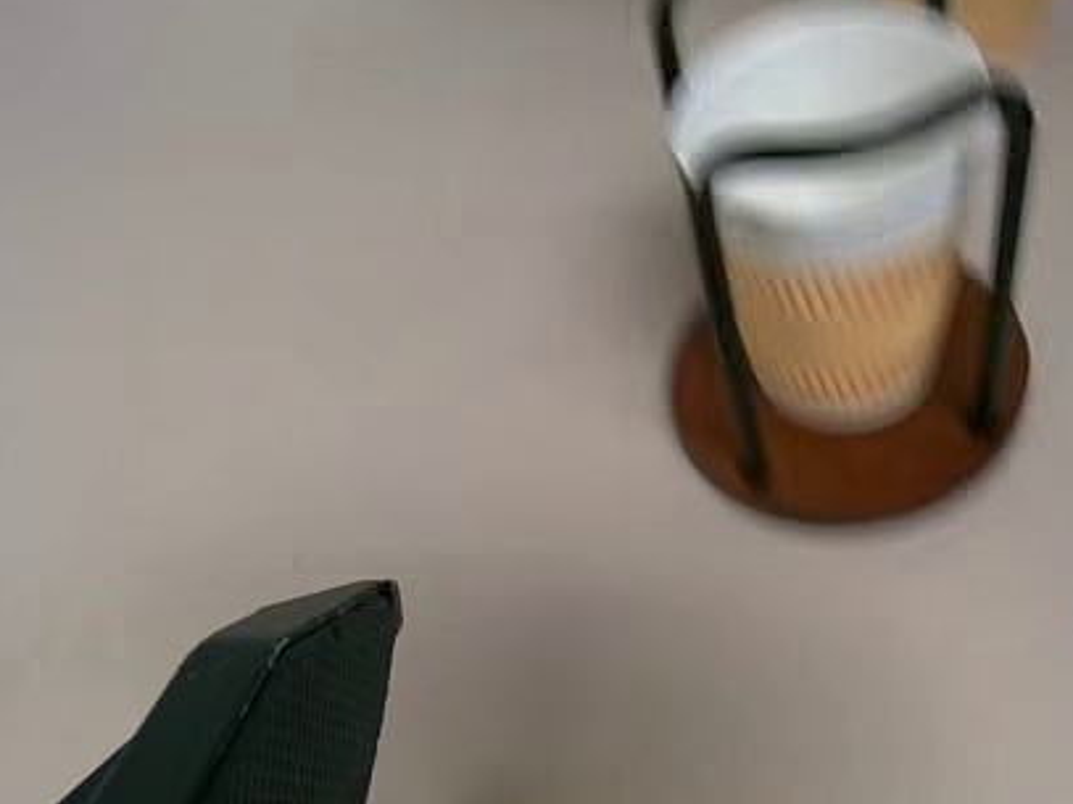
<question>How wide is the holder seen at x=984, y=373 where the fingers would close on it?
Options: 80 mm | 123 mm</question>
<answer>80 mm</answer>
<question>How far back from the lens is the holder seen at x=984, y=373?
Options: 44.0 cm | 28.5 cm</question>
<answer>28.5 cm</answer>
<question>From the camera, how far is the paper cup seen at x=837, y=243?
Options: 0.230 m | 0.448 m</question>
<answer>0.230 m</answer>
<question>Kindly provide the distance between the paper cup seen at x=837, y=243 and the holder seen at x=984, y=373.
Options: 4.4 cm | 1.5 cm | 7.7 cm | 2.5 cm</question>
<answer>7.7 cm</answer>
